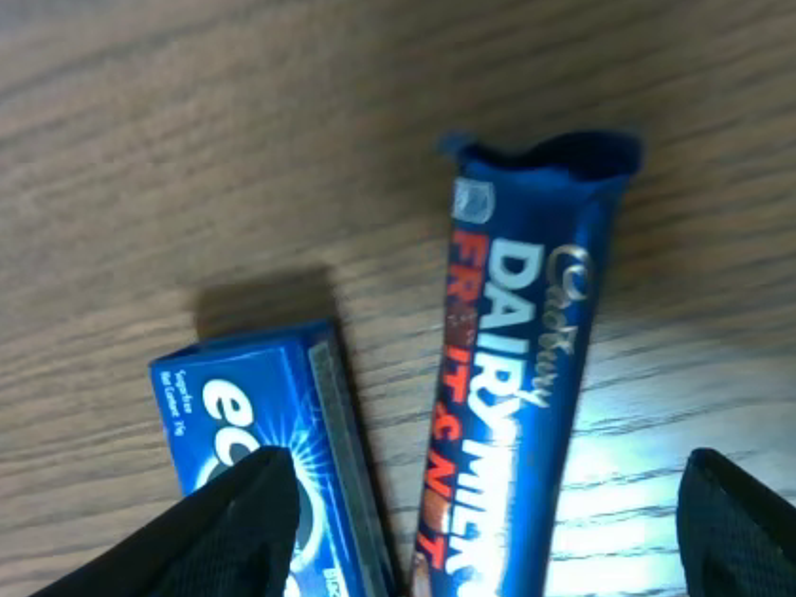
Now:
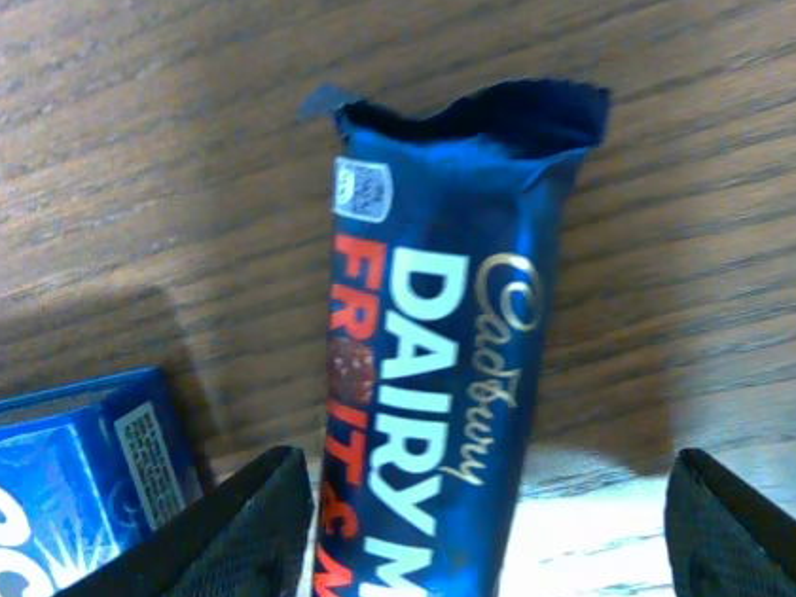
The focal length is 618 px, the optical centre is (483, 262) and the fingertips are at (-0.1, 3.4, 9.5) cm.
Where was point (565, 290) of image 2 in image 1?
[619, 278]
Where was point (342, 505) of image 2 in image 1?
[449, 417]
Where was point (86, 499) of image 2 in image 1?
[289, 399]
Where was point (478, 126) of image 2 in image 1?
[552, 159]
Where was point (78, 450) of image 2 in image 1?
[286, 366]
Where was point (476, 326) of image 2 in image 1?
[546, 295]
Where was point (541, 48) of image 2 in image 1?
[606, 105]
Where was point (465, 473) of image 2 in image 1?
[535, 398]
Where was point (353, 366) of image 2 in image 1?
[461, 320]
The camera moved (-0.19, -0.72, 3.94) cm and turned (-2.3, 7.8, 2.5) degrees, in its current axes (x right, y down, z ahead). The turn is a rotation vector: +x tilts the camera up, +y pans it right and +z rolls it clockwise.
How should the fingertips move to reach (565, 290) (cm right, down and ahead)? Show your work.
Same point in image 1: (619, 278)
Lens distortion: small
Corrected for the turn = (619, 278) rotated by (2.3, -7.8, -2.5) degrees = (533, 249)
Disparity in y = 249 - 290 = -41 px
Pixels from centre = 249 - 262 = -13 px
Depth = (focal length * move down - pixels from centre * move ahead) / disparity = (618 * (-0.72) - (-13) * 3.94) / (-41) = (-444.96 - (-51.22)) / (-41) = -393.74 / (-41) = 9.6 cm
Right of the camera = (x - centre x) * depth / focal length = (565 - 483) * 9.6 / 618 = 1.3 cm
Down from the camera = (y - centre y) * depth / focal length = (290 - 262) * 9.6 / 618 = 0.4 cm
From the fingertips = (right, down, depth) - fingertips = (1.3, 0.4, 9.6) - (-0.1, 3.4, 9.5) = (1.4, -3.0, 0.1) cm
Is that point where the fingertips would close? no
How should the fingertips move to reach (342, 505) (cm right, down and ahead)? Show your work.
Same point in image 1: (449, 417)
Lens distortion: small
Corrected for the turn = (449, 417) rotated by (2.3, -7.8, -2.5) degrees = (371, 396)
Disparity in y = 396 - 505 = -109 px
Pixels from centre = 396 - 262 = 134 px
Depth = (focal length * move down - pixels from centre * move ahead) / disparity = (618 * (-0.72) - 134 * 3.94) / (-109) = (-444.96 - 527.96) / (-109) = -972.92 / (-109) = 8.9 cm
Right of the camera = (x - centre x) * depth / focal length = (342 - 483) * 8.9 / 618 = -2.0 cm
Down from the camera = (y - centre y) * depth / focal length = (505 - 262) * 8.9 / 618 = 3.5 cm
From the fingertips = (right, down, depth) - fingertips = (-2.0, 3.5, 8.9) - (-0.1, 3.4, 9.5) = (-1.9, 0.1, -0.6) cm
Is that point where the fingertips would close? yes
